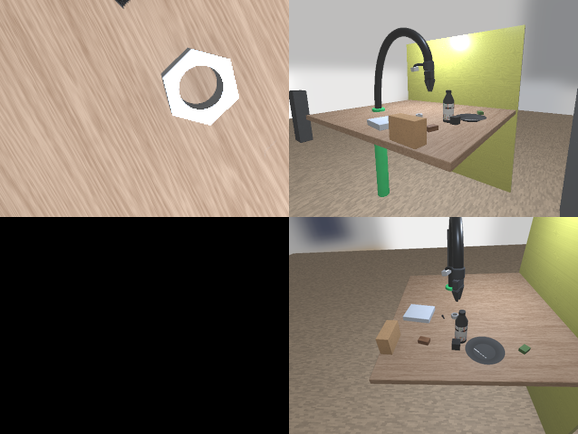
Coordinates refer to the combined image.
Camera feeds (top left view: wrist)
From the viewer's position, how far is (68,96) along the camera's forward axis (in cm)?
26.9

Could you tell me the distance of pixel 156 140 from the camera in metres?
0.275

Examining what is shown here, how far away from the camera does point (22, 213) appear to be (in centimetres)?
28.2

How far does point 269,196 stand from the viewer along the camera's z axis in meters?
0.283

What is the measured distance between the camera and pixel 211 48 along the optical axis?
0.265 m

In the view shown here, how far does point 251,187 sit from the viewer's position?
281 mm

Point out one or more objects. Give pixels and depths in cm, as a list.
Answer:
- nut (215,101): 25.5 cm

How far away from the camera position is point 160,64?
267mm
